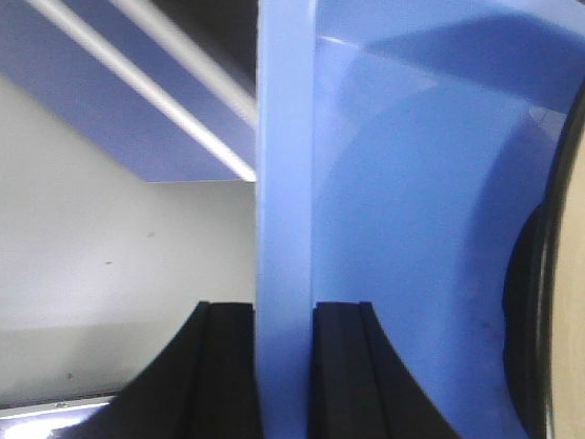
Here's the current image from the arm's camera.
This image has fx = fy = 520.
Q: How far back from the lens is the spot at pixel x=402, y=103? A rough figure will do. Tell me briefly.
A: The depth is 184 mm.
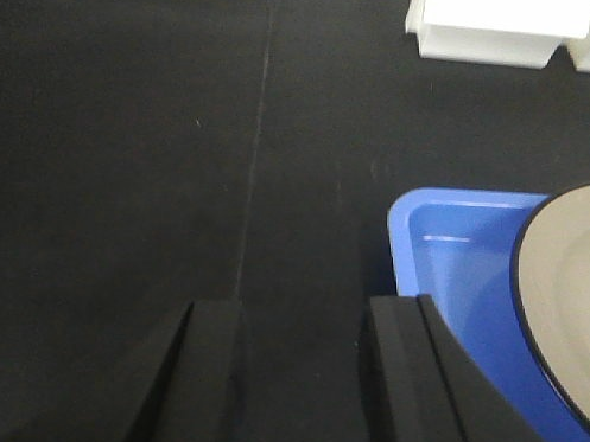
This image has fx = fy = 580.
Q: How far back from the lens is the spot at pixel x=369, y=232? A rough figure will do. Tell me briefly.
A: The depth is 439 mm.
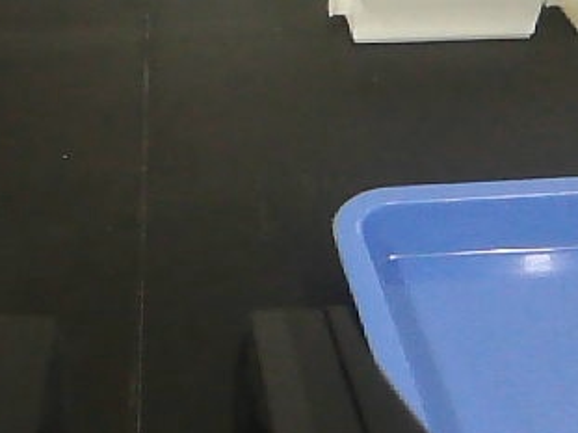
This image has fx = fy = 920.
Q: How far back from the lens is the spot at pixel x=290, y=342? A rough figure will do. Tell me briefly.
A: The depth is 106 mm.
